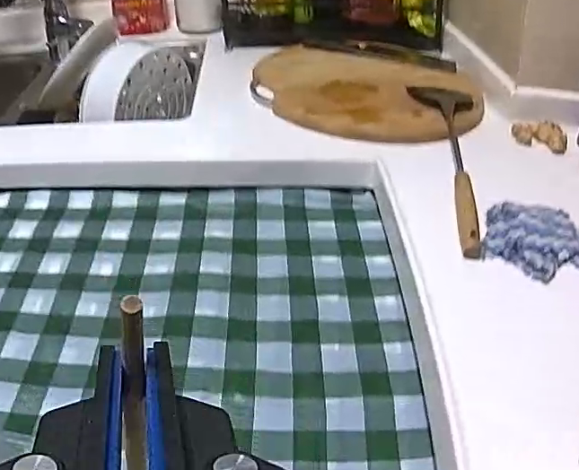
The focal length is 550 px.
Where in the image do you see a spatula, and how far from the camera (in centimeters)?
[463,185], 56.0 centimeters

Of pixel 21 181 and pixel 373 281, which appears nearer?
pixel 373 281

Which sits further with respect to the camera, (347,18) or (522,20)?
(347,18)

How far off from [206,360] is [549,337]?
0.30m

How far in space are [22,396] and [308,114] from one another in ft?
1.56

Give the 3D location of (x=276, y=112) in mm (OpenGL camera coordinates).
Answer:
(-14, 161, -723)

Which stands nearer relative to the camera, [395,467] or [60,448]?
[60,448]

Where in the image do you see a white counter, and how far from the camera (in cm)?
(534, 325), 43.6 cm

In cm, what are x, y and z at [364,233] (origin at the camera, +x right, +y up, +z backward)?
(8.5, 0.1, -61.2)

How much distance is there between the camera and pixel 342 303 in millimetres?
524

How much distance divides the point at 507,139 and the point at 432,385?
42.3 centimetres

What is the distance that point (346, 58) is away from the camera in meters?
0.85

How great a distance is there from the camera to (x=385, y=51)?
2.941 feet

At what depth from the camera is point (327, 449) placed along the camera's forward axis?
396 millimetres

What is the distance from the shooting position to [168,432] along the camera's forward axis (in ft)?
0.30

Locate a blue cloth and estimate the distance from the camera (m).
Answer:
[540, 239], 0.486 m

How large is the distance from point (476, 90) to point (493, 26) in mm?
101

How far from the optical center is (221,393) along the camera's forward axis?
1.409ft

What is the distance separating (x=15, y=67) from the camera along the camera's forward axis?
924 millimetres

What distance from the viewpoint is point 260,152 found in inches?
25.39

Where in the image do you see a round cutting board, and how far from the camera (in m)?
[366,96], 0.739 m
